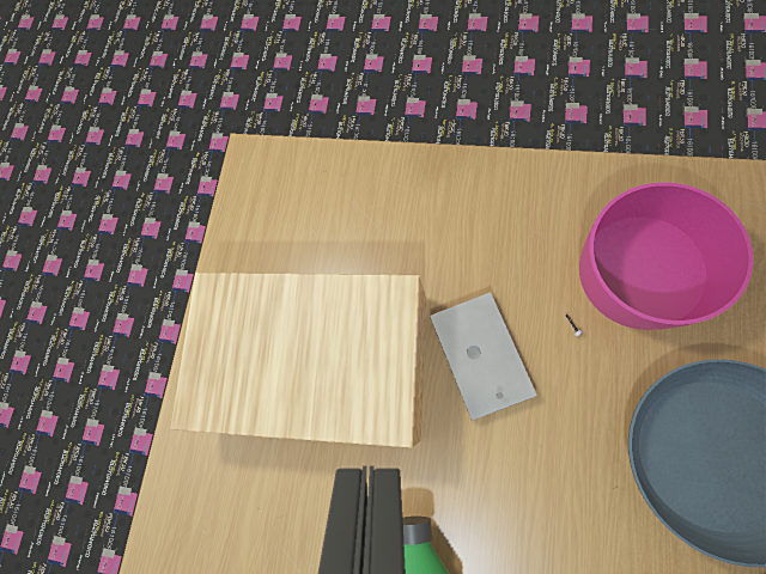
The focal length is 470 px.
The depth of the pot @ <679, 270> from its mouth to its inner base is 2 inches.
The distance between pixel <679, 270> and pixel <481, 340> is 7 inches.
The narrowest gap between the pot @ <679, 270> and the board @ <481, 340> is 3 inches.
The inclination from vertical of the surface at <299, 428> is 90 deg.
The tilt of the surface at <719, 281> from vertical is 6 deg.
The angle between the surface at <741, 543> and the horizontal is 53 deg.
